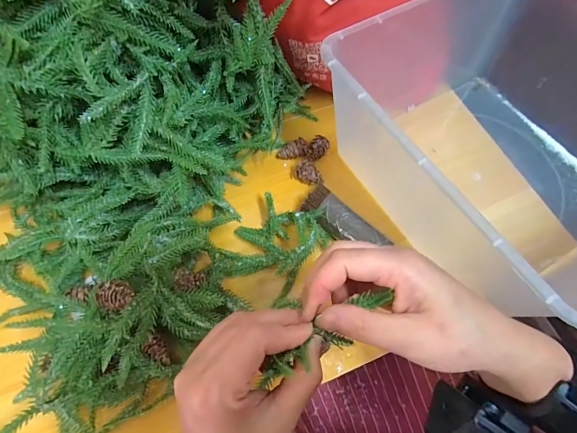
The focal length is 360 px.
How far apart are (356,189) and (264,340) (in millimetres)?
272

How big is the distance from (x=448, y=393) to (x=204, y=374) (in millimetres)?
165

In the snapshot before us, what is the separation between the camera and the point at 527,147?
0.444 meters

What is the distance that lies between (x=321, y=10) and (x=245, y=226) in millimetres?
225

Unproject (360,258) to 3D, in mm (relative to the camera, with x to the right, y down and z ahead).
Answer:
(41, 24, 203)

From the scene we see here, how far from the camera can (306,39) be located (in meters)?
0.359

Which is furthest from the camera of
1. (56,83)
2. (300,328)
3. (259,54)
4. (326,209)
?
(326,209)

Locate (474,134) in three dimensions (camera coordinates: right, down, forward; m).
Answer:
(0.231, -0.101, 0.440)

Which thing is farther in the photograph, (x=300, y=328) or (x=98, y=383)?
(x=98, y=383)

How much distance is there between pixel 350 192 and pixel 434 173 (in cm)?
16.9

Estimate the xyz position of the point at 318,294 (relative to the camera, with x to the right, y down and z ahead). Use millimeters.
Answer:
(17, 45, 207)

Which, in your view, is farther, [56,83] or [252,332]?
[56,83]

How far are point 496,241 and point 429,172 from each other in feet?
0.211

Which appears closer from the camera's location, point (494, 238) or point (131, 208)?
point (494, 238)

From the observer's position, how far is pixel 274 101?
40.2 centimetres

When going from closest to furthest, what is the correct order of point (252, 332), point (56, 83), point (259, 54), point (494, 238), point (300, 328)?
point (252, 332) < point (300, 328) < point (494, 238) < point (56, 83) < point (259, 54)

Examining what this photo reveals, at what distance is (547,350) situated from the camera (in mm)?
212

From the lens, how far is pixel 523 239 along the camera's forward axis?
39.8 centimetres

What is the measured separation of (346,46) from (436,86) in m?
0.133

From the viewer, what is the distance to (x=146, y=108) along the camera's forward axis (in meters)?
0.299

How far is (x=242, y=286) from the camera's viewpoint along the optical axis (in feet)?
1.219

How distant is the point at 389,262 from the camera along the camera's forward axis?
20.1 cm

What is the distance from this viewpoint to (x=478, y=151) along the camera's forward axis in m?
0.432
